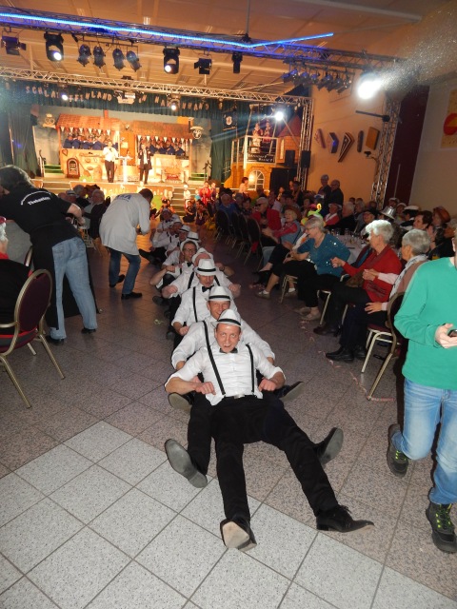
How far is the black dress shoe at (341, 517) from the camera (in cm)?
200.9
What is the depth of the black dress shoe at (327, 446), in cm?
237.6
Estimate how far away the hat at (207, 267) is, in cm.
390.0
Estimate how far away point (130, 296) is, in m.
5.29
